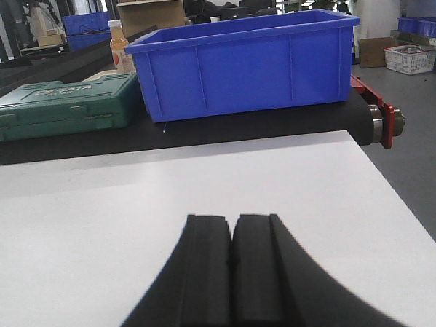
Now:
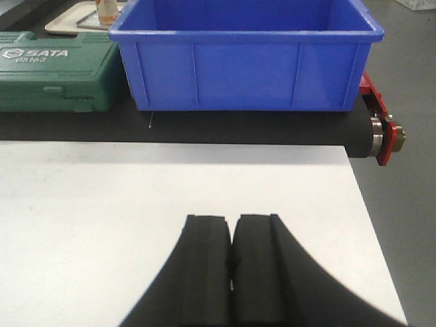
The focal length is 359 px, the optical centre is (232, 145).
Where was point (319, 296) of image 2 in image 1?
on the gripper
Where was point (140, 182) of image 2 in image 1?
[157, 171]
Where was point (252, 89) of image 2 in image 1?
[254, 88]
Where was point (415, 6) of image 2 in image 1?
[410, 71]
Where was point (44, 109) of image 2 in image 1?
[70, 130]
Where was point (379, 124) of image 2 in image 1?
[377, 109]
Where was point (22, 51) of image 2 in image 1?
[51, 90]
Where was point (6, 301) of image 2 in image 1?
[29, 258]
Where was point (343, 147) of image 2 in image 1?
[346, 131]
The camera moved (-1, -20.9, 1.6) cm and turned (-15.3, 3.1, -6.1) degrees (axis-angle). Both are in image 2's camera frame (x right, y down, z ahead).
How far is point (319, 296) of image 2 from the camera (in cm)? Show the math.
Match in image 1: it moves with the camera, so can't triangulate
Estimated depth ≈ 7.6 cm
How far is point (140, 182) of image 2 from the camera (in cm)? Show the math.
Match in image 1: (157, 171)
Lens distortion: small
Corrected for the turn = (157, 171) rotated by (15.3, -3.1, 6.1) degrees = (138, 64)
Disparity in y = 64 - 182 = -118 px
Pixels from centre = 64 - 145 = -81 px
Depth = (focal length * move down - pixels from centre * move ahead) / disparity = (359 * (-20.9) - (-81) * 1.6) / (-118) = (-7503.1 - (-129.6)) / (-118) = -7373.5 / (-118) = 62.5 cm
